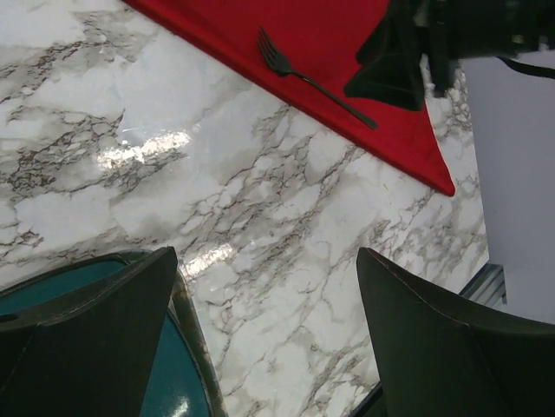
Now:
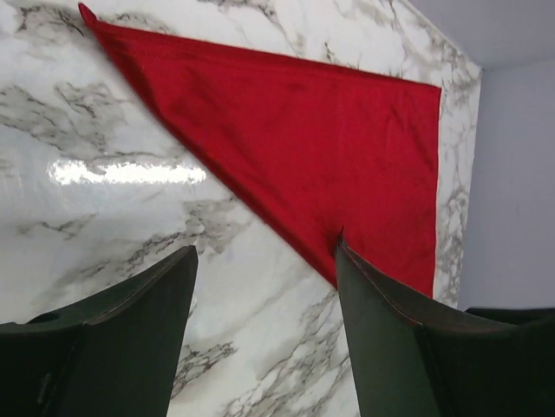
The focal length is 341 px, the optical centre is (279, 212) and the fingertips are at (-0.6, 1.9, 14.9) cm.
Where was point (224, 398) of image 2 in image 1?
[187, 197]
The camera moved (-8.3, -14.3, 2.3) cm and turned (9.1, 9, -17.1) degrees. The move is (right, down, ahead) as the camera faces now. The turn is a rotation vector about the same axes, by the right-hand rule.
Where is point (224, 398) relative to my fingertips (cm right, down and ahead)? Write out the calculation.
Match in image 1: (187, 197)
Lens distortion: small
Corrected for the turn = (187, 197) rotated by (-9.1, -9, 17.1) degrees = (128, 215)
Parallax in y = 215 − 398 = -183 px
Pixels from centre = 215 − 212 = 3 px
Depth = (focal length × move down − pixels from centre × move ahead) / parallax = (341 × (-14.3) − 3 × 2.3) / (-183) = (-4876.3 − 6.9) / (-183) = -4883.2 / (-183) = 26.7 cm
Right of the camera ≈ -4.4 cm
Down from the camera ≈ 14.7 cm
Offset = (right, down, depth) − fingertips = (-4.4, 14.7, 26.7) − (-0.6, 1.9, 14.9) = (-3.8, 12.8, 11.8) cm
Is that point where the fingertips would close? no
